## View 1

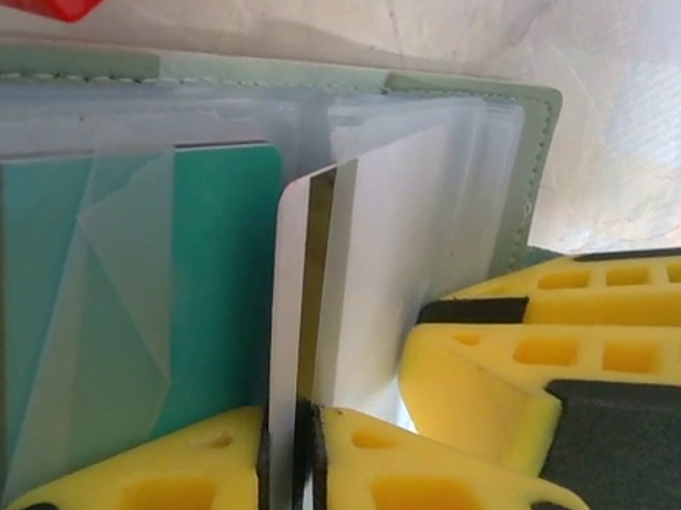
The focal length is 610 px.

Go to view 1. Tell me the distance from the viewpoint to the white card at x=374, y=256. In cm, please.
10.5 cm
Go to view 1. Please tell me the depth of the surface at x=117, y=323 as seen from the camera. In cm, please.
6.6 cm
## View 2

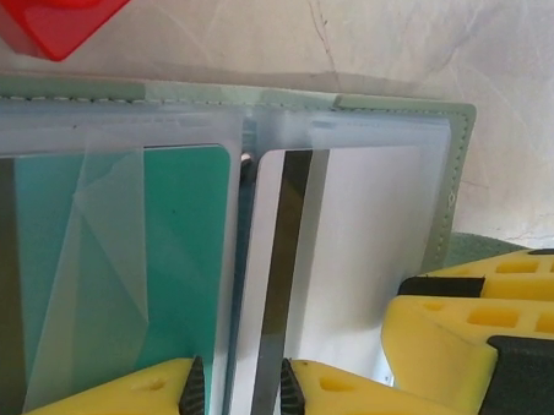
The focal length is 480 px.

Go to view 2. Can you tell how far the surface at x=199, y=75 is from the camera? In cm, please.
8.7 cm
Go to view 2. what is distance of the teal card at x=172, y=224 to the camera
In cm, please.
7.9 cm
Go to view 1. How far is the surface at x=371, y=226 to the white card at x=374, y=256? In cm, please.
0.6 cm
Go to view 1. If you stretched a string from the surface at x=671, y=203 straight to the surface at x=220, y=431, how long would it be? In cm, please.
25.6 cm
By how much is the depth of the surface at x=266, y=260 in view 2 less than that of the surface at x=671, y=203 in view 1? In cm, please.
17.7 cm
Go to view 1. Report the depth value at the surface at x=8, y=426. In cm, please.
6.0 cm
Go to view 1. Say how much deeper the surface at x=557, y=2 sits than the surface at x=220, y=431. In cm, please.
5.7 cm
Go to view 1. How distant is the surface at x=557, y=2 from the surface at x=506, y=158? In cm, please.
3.8 cm
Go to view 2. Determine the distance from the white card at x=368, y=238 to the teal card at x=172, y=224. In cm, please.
5.9 cm
